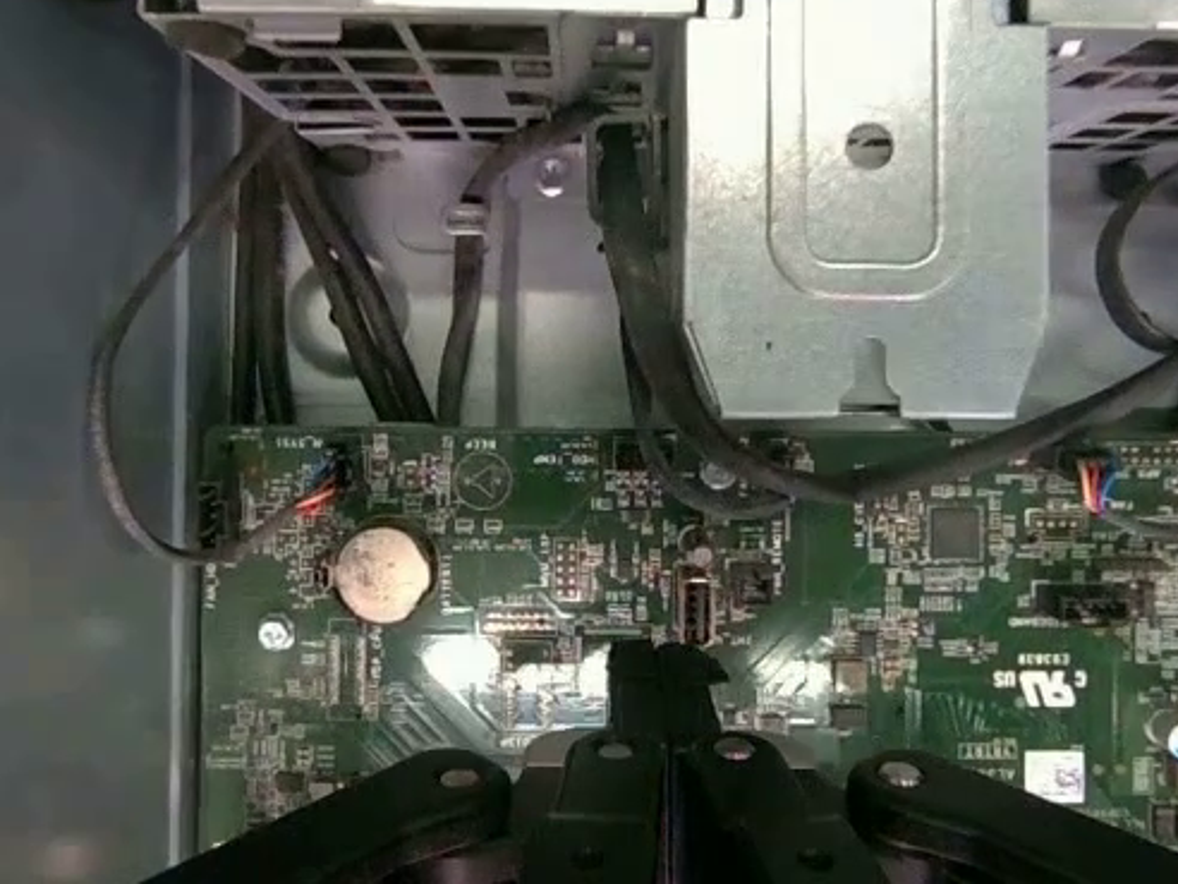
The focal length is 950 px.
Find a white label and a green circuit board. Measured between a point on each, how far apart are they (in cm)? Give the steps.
White label: pixel (1052, 774), depth ~ 20.5 cm
Green circuit board: pixel (968, 621), depth ~ 20.6 cm
Difference in the image plane ~ 3.8 cm
Depth difference = 20.6 - 20.5 = 0.1 cm
Distance = sqrt(difference in the image plane**2 + depth difference**2) = sqrt(3.8**2 + 0.1**2) = 3.8 cm
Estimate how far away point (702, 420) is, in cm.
14.3
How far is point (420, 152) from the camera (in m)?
0.218
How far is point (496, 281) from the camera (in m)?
0.221
